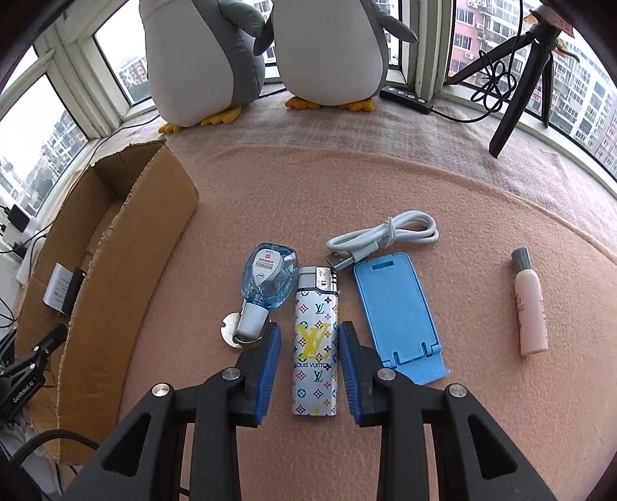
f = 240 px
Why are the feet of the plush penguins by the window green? They aren't green; they're yellow-orange.
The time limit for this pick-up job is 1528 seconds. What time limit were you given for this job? 1528 seconds
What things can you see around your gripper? Lighter, small bottles, cable, blue stand, cardboard box, plush penguins
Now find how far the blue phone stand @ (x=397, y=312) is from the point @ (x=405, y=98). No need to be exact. about 257 millimetres
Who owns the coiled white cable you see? I can't tell who owns the cable from the photo.
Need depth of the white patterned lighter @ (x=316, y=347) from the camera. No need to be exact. about 112 millimetres
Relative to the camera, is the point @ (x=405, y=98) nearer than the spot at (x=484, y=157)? no
